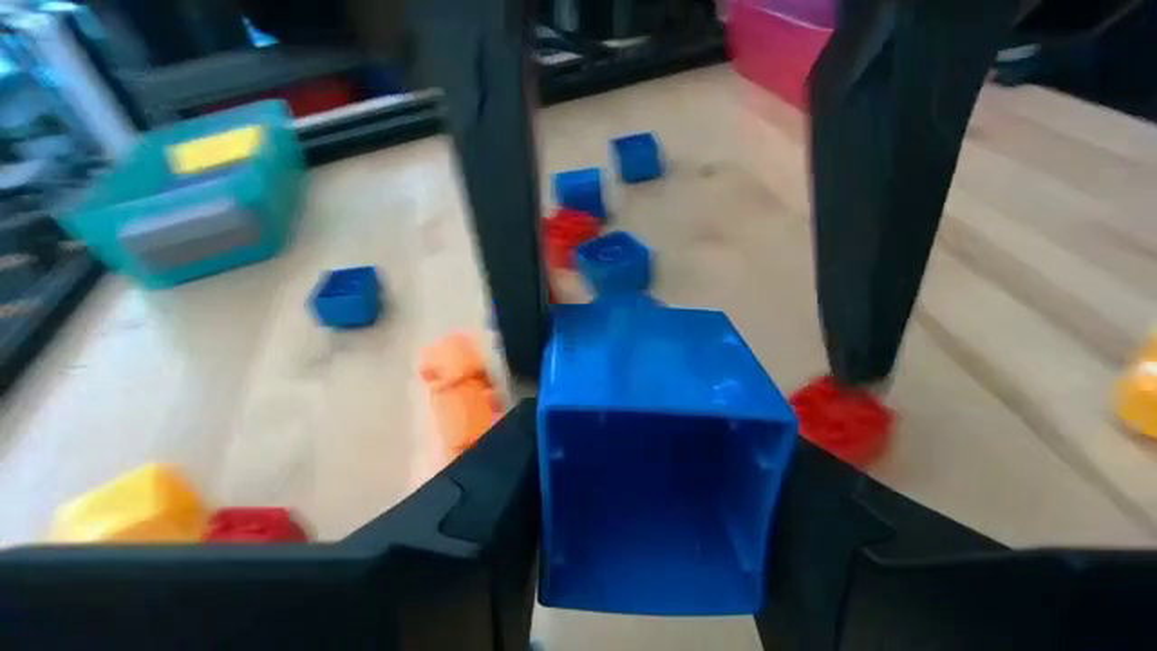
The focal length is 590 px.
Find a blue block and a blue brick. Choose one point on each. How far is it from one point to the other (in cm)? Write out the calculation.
Blue block: pixel (664, 413), depth ≈ 7.2 cm
Blue brick: pixel (348, 295), depth ≈ 33.0 cm
Gap in the image plane ≈ 14.6 cm
Depth gap = 33.0 - 7.2 = 25.8 cm
Distance = √(gap in the image plane² + depth gap²) = √(14.6² + 25.8²) = 29.6 cm
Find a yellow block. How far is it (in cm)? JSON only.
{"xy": [141, 509], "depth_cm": 22.1}
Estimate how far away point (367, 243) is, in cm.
42.3
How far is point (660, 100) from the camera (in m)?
0.541
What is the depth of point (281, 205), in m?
0.451
